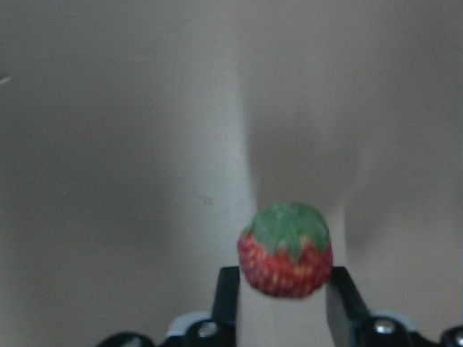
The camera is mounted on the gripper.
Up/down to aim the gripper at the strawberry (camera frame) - up
